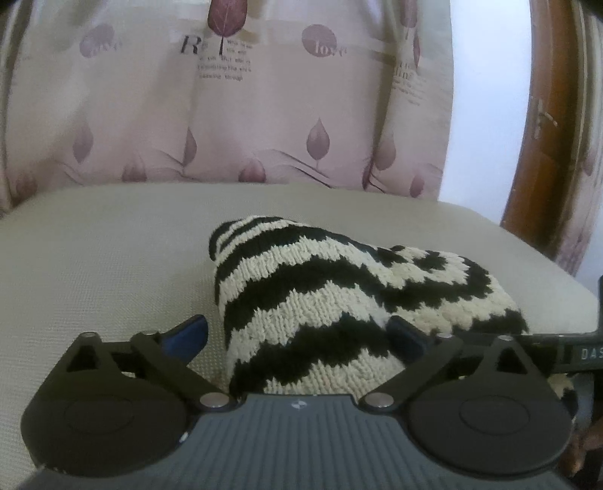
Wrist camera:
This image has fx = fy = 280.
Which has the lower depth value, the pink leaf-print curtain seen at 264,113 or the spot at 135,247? spot at 135,247
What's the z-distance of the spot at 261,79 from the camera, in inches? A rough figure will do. 18
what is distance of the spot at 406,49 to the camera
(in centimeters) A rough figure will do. 48
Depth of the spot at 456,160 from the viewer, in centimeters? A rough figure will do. 71
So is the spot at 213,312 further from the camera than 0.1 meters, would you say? yes
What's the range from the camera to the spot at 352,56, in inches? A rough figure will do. 19
